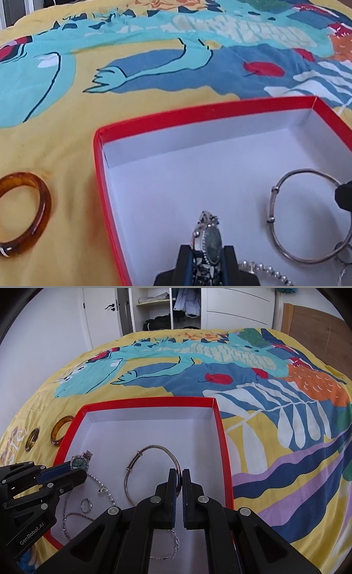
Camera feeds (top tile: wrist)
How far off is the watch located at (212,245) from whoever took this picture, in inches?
4.3 inches
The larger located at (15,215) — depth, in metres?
0.160 metres
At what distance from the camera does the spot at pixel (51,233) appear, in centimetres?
14.8 centimetres
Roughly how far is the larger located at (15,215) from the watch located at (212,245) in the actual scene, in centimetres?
15.8 centimetres
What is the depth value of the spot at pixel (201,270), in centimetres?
10.1 centimetres
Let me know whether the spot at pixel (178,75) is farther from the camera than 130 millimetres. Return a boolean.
true
